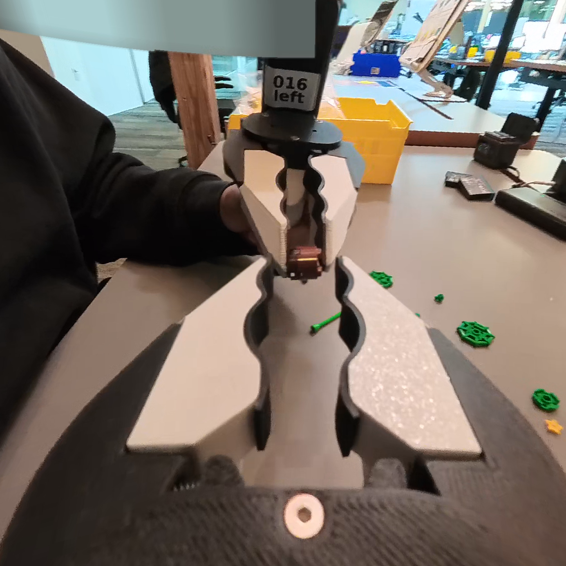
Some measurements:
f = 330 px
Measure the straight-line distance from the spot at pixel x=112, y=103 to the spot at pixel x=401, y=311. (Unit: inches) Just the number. 199.8
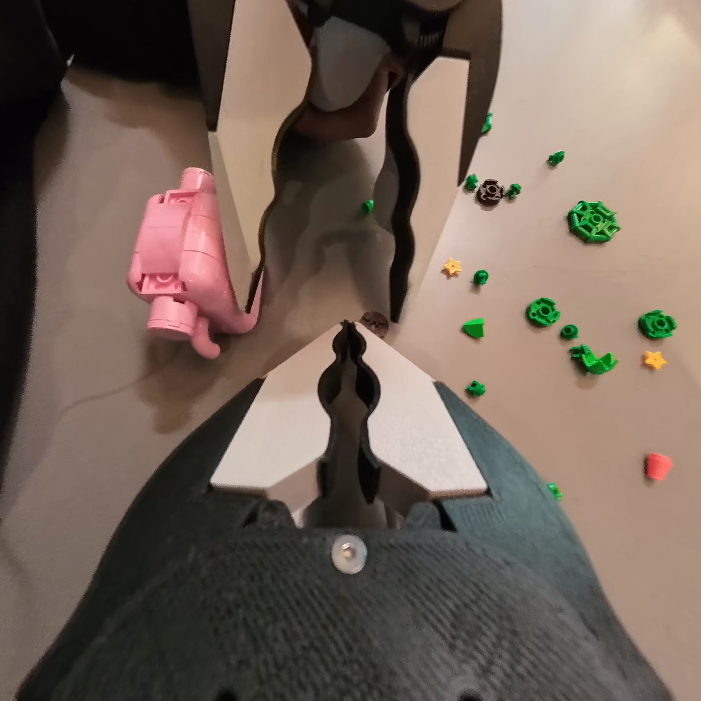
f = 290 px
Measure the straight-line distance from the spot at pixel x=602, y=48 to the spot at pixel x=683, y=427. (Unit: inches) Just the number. 11.1
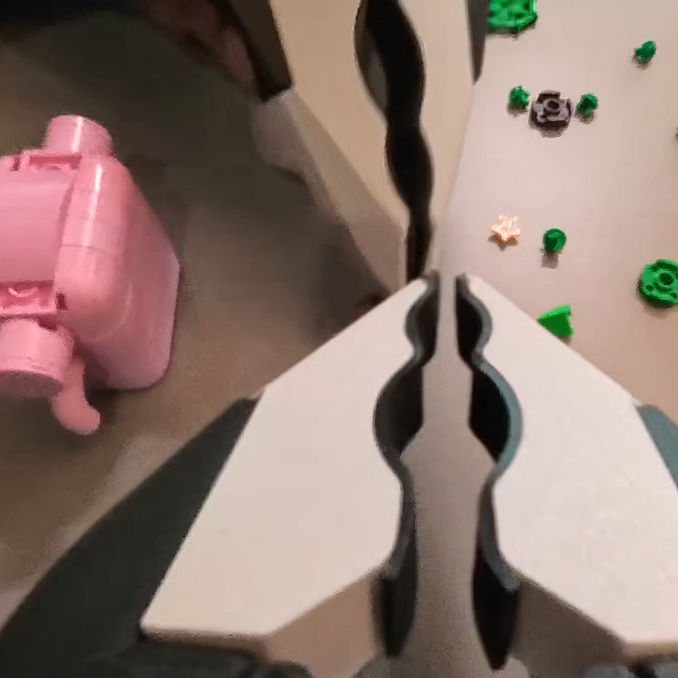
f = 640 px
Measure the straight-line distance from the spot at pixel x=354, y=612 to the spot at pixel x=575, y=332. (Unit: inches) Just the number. 5.7
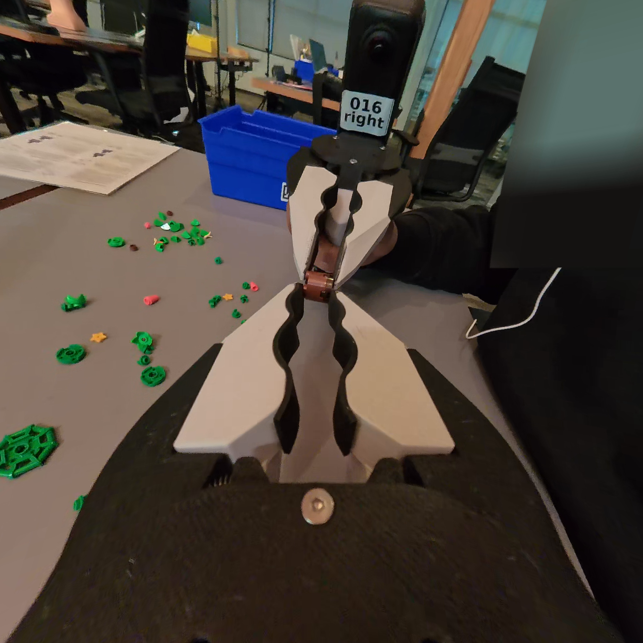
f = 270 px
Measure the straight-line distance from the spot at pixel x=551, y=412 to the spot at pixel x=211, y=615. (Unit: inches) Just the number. 10.3
